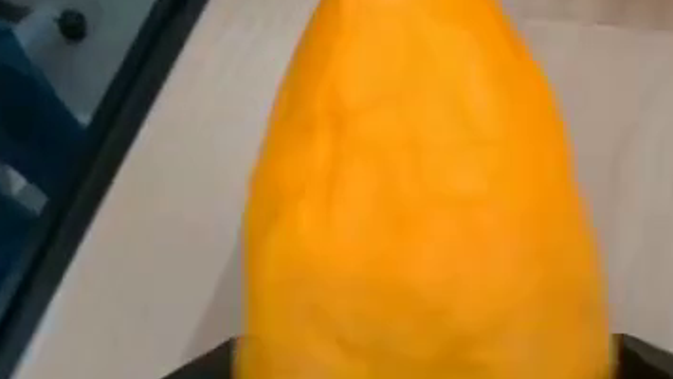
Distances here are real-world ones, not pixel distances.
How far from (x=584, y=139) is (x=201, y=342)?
94 millimetres

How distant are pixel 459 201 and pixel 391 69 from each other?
0.065 feet

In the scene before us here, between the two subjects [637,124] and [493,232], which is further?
[637,124]

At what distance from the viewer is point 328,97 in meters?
0.083

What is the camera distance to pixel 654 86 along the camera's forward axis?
127mm

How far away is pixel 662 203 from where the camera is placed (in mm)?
116

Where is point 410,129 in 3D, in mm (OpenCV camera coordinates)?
(9, -7, 79)

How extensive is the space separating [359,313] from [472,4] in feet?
0.150

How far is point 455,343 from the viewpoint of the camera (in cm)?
7.1

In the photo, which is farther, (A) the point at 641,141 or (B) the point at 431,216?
(A) the point at 641,141

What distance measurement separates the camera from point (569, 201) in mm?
84

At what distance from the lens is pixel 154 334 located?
0.142 m

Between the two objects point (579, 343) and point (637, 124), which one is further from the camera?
point (637, 124)

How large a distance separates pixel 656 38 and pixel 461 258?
0.089 m

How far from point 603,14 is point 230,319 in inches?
4.26

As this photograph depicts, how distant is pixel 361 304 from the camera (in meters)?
0.074

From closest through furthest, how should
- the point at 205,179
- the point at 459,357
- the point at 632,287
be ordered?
the point at 459,357
the point at 632,287
the point at 205,179

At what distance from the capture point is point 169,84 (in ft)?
0.576

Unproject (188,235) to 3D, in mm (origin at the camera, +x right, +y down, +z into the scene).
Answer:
(-36, 12, 151)

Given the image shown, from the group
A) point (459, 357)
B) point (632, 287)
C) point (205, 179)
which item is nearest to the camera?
point (459, 357)

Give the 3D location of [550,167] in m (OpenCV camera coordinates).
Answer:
(0.029, -0.003, 0.082)

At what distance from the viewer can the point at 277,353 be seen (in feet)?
0.250
